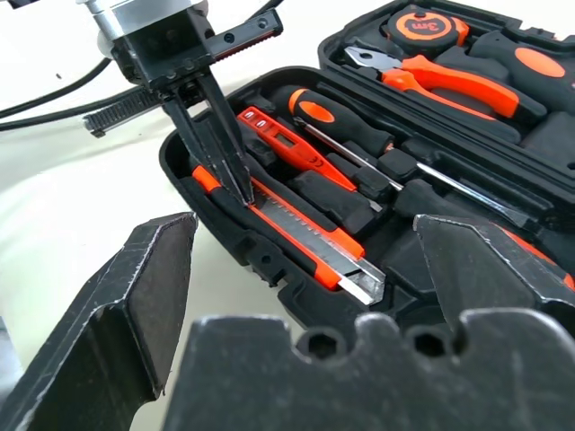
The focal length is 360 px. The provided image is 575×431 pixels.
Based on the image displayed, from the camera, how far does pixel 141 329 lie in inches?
2.49

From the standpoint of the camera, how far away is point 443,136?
214mm

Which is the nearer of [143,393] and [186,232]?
[143,393]

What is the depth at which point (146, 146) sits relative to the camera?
0.862ft

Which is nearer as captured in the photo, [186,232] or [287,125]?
[186,232]

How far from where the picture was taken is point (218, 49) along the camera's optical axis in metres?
0.180

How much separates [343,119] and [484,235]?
0.178 meters

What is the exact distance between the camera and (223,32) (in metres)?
0.180

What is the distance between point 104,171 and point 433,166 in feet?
0.729

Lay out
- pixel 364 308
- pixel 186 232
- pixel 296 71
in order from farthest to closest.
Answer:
1. pixel 296 71
2. pixel 364 308
3. pixel 186 232

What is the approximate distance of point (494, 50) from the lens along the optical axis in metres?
0.261

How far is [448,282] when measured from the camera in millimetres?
86

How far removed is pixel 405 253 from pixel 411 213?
0.027 meters

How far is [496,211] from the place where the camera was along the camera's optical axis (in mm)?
194

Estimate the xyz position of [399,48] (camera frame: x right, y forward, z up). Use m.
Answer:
(0.093, 0.287, 0.134)

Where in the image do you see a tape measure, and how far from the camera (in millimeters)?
(422,24), 294 millimeters

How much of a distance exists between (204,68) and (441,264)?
153 millimetres

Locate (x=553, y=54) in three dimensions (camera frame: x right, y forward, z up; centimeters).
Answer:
(19.5, 25.6, 11.5)
